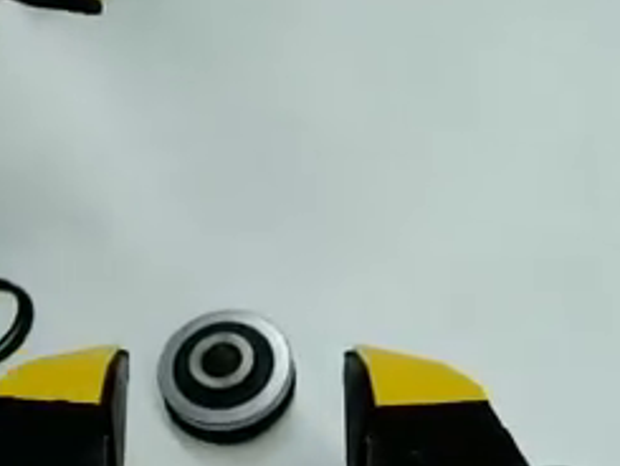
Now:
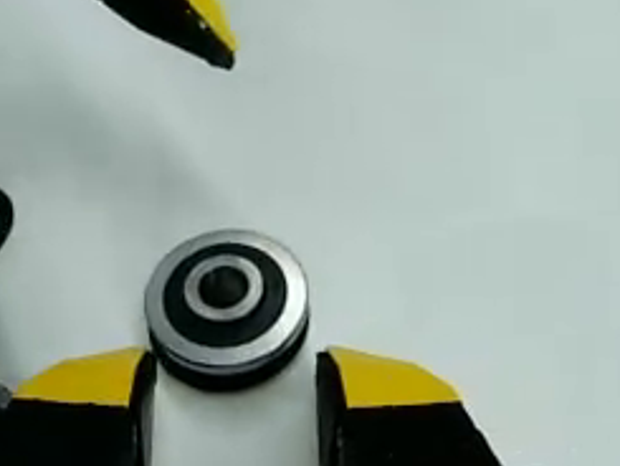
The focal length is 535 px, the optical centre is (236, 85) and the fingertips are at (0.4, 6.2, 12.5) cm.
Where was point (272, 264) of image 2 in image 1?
[259, 337]
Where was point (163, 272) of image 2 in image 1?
[170, 350]
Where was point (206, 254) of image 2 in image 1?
[205, 333]
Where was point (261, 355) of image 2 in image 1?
[256, 412]
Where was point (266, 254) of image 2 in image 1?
[254, 329]
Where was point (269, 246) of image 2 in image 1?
[256, 321]
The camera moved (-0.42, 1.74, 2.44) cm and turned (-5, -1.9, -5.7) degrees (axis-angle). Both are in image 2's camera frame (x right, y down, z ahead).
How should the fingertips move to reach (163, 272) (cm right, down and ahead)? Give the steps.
In image 1: (170, 350)
Lens distortion: too large to triangulate
Depth by eye ≈ 13.5 cm
Right of the camera ≈ -1.9 cm
Down from the camera ≈ 4.9 cm
From the fingertips = (right, down, depth) - fingertips = (-1.9, 4.9, 13.5) - (0.4, 6.2, 12.5) = (-2.3, -1.3, 1.0) cm
Would closing now pinch that exact spot? maybe
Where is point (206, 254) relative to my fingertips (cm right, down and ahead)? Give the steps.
In image 1: (205, 333)
Lens distortion: too large to triangulate
Depth by eye ≈ 13.6 cm
Right of the camera = (x - centre x) * depth / focal length = (206 - 236) * 13.6 / 535 = -0.8 cm
Down from the camera = (y - centre y) * depth / focal length = (254 - 85) * 13.6 / 535 = 4.3 cm
From the fingertips = (right, down, depth) - fingertips = (-0.8, 4.3, 13.6) - (0.4, 6.2, 12.5) = (-1.2, -1.9, 1.1) cm
Would closing now pinch that exact spot? maybe
